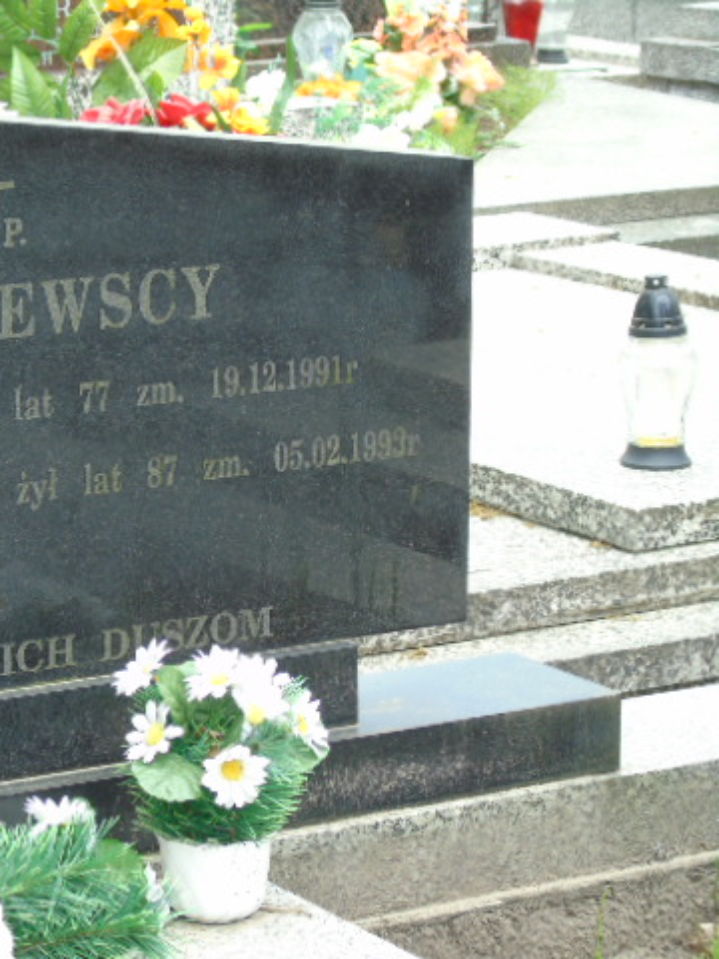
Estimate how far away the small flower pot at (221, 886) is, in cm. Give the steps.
Endpoints: (159, 864), (270, 864)
Actual size ≈ 10.5 cm
Size in the image = 270 - 159 = 111 px
Focal length ≈ 3980 px
Depth = focal length · actual size / size in the image = 3980 · 10.5 / 111 = 376.5 cm
